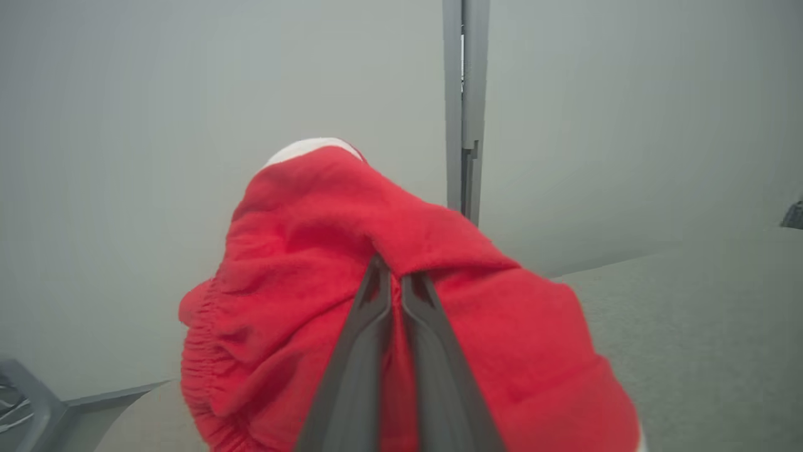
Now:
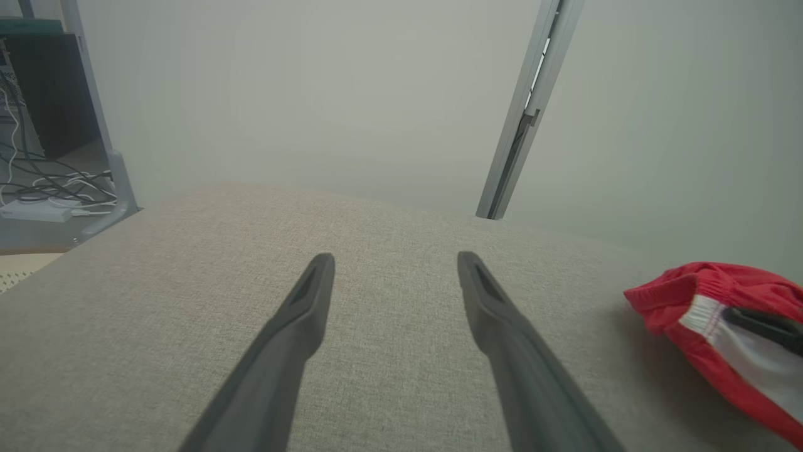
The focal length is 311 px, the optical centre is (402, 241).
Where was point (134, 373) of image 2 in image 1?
out of view
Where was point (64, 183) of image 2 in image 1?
out of view
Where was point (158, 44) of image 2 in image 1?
out of view
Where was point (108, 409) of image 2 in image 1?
out of view
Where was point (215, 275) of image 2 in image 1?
out of view
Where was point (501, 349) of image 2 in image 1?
on the gripper
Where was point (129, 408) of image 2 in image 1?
out of view
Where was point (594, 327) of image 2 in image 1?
out of view
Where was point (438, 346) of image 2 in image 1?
out of view
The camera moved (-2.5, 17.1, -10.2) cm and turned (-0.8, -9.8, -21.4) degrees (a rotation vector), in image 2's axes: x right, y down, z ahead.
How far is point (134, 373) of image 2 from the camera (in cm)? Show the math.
Same point in image 1: out of view, so can't triangulate
Depth by eye ~ 18.3 cm
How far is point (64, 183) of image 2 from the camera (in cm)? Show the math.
Same point in image 1: out of view, so can't triangulate
Depth by eye ~ 99.3 cm
